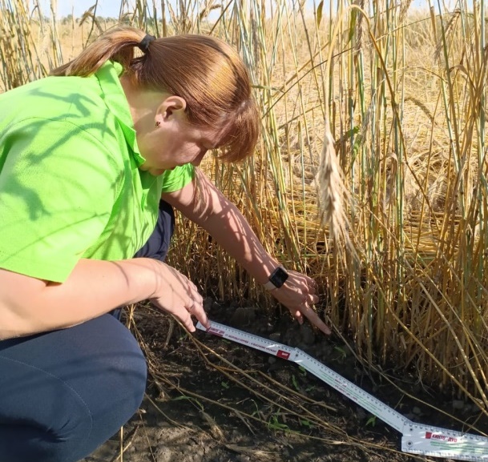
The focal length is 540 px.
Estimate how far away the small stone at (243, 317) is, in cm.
169.4
